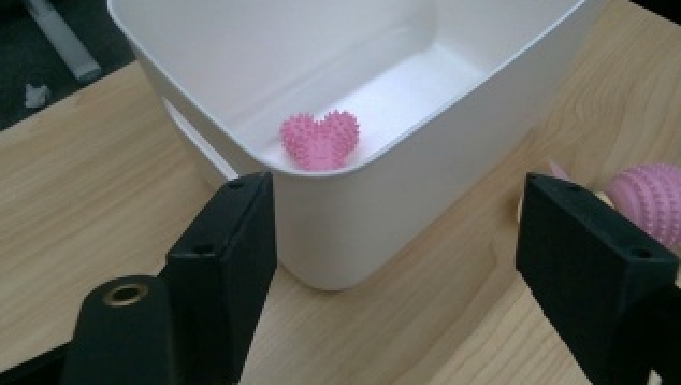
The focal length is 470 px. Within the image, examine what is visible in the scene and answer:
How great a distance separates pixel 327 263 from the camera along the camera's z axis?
9.96 inches

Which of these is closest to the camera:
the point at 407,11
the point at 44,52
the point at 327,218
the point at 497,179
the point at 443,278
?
the point at 327,218

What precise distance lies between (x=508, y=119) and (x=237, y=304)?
0.238 meters

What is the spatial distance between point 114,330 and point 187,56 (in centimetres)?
26.6

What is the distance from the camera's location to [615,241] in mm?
72

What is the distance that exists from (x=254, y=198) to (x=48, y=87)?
57.01 inches

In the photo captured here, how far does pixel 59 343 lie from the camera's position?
0.288m

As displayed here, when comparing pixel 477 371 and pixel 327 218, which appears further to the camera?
pixel 477 371

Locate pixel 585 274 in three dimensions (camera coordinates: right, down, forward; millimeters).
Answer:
(42, 14, 78)

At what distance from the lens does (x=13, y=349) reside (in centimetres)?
28.6

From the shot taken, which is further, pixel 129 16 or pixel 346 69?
pixel 346 69

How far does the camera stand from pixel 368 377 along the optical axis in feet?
0.901

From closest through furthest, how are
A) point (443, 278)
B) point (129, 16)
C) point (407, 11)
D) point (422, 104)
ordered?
point (129, 16)
point (443, 278)
point (422, 104)
point (407, 11)

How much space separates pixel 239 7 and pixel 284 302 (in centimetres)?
19.4

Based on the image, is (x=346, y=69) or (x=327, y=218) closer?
(x=327, y=218)

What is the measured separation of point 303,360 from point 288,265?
0.057 m

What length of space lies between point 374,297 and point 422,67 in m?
0.210

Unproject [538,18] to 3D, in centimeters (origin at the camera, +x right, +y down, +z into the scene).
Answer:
(14.5, -12.8, 33.4)

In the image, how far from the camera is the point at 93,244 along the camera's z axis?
322mm

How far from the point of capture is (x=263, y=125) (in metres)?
0.366

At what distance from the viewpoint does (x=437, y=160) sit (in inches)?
9.02

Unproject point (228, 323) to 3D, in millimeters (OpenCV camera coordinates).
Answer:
(-17, 20, 74)

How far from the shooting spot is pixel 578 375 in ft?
0.895
